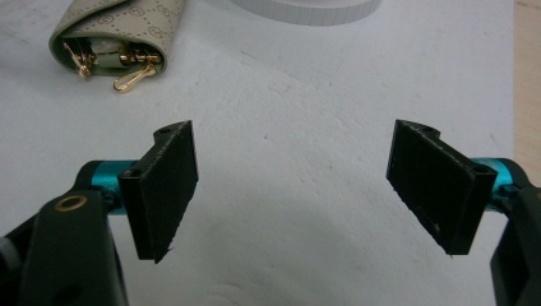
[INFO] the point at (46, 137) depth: 14.1 centimetres
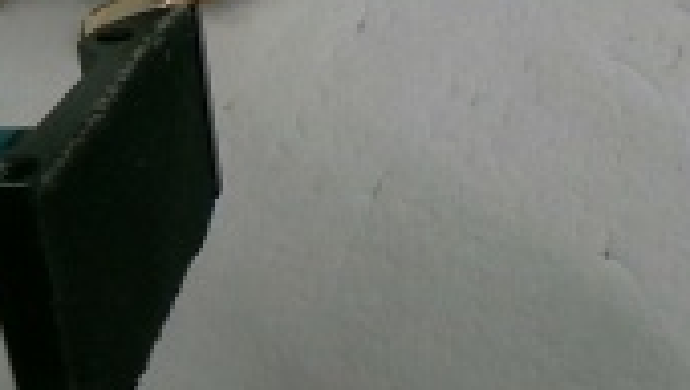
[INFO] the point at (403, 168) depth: 14.3 centimetres
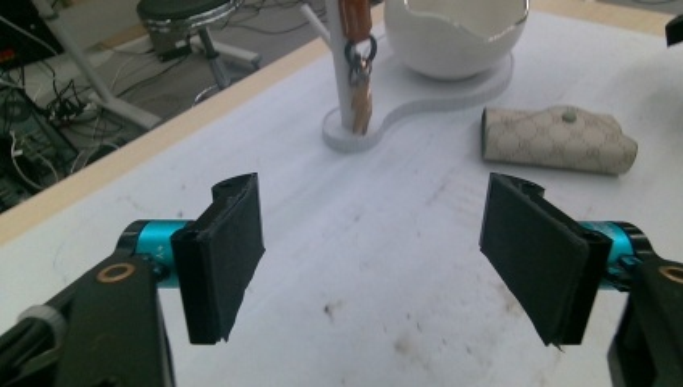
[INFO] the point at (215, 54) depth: 117.2 centimetres
